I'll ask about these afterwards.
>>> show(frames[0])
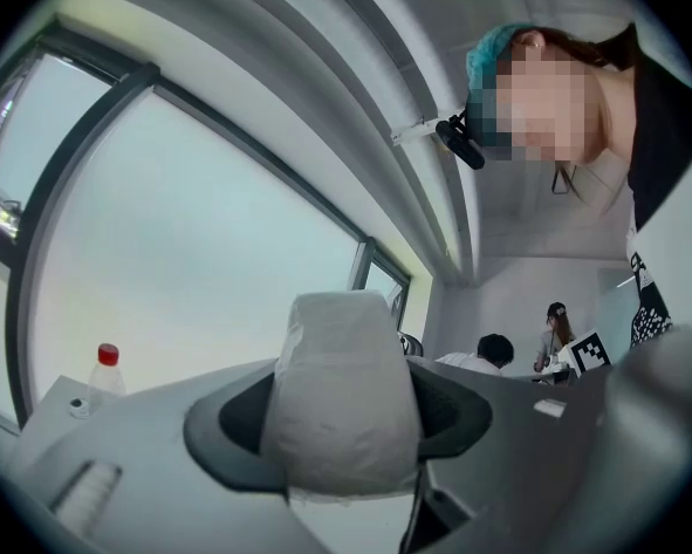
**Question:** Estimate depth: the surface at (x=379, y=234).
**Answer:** About 130.2 cm

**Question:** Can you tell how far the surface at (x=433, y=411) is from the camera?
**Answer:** About 6.3 cm

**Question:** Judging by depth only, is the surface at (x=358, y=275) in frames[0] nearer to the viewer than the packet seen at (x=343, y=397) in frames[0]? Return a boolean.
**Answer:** False

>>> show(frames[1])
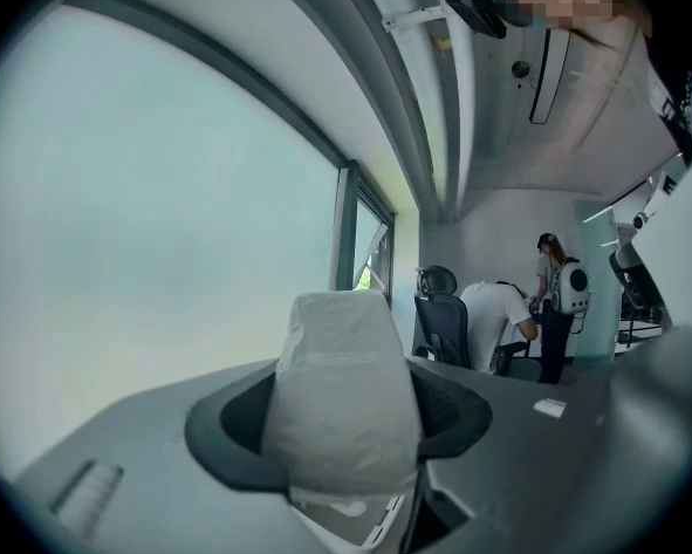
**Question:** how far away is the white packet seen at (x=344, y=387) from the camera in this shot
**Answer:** About 7.2 cm

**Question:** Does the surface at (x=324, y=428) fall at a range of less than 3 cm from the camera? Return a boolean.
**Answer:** False

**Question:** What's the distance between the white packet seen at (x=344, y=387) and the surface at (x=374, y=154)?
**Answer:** About 116.1 cm

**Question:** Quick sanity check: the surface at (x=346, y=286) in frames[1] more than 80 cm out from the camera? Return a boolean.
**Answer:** True

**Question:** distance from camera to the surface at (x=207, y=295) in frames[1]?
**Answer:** About 45.3 cm

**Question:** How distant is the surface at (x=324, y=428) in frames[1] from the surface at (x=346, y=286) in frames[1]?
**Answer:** About 90.1 cm

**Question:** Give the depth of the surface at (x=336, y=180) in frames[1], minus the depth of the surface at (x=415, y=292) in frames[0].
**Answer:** -89.4 cm

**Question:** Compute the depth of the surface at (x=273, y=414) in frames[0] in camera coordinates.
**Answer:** About 6.5 cm

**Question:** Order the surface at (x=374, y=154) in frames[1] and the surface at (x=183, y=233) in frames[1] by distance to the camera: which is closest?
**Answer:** The surface at (x=183, y=233) in frames[1]

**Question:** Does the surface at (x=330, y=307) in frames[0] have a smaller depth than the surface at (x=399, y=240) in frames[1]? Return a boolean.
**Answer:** True

